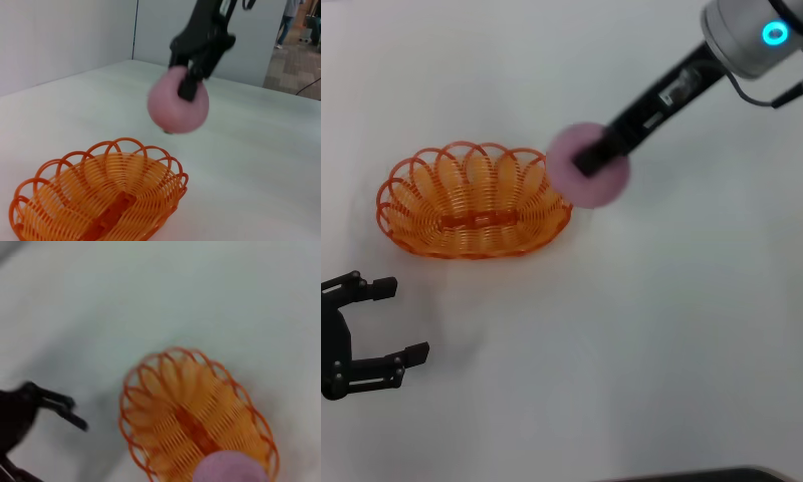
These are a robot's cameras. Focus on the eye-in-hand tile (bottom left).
Question: Tell me how far into the scene the basket near (196, 414) sits, measured from the camera. Report lengths in metres.
Answer: It's roughly 0.322 m from the lens.

Question: Determine whether point (235, 325) or point (79, 307) is closer to the camera.
Answer: Point (235, 325) is nearer.

Question: Estimate the distance that separates the basket near (196, 414) and point (40, 354). Report lengths in metres.
Answer: Somewhere around 0.268 m.

Question: Measure point (79, 307) to point (13, 451), straight line. Report lengths in metres.
Answer: 0.225 m or so.

Question: Tell me how far into the scene point (40, 354) sits, measured from the camera. Report lengths in metres.
Answer: Point (40, 354) sits about 0.461 m away.

Question: What is the distance between the camera and point (73, 386) (metres)?
Answer: Around 0.411 m.

